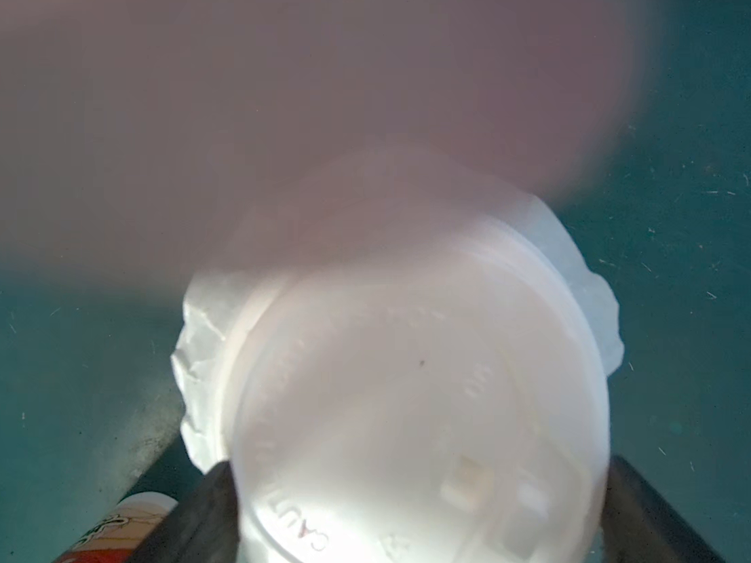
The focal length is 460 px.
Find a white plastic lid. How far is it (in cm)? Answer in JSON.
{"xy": [387, 527], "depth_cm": 7.9}
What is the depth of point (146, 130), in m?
0.279
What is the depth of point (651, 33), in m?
0.274
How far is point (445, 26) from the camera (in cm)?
27.5
